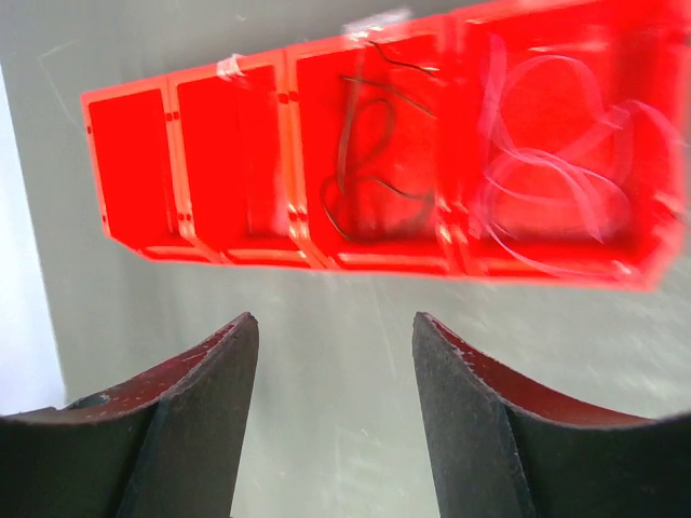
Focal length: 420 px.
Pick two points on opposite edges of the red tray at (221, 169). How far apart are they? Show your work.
Actual span ≈ 17.7 cm
Edges: (387, 28), (387, 271)
Span in pixels = 271 - 28 = 243 px
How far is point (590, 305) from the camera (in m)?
0.33
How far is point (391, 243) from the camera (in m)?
0.37
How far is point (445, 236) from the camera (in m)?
0.29
